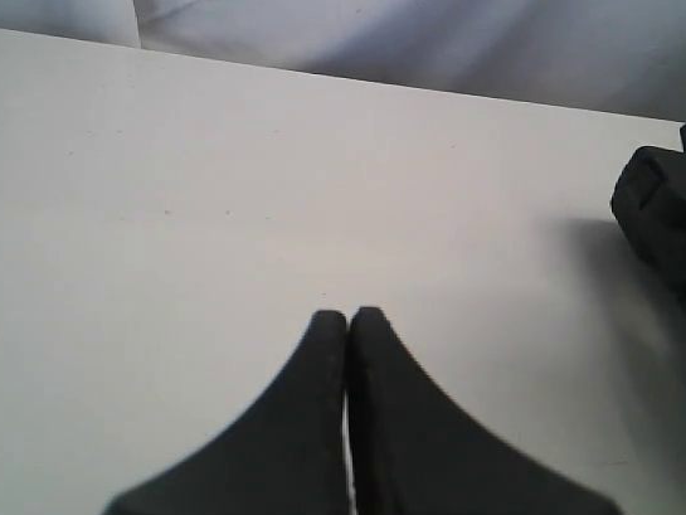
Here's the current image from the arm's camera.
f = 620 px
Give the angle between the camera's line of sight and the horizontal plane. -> 39 degrees
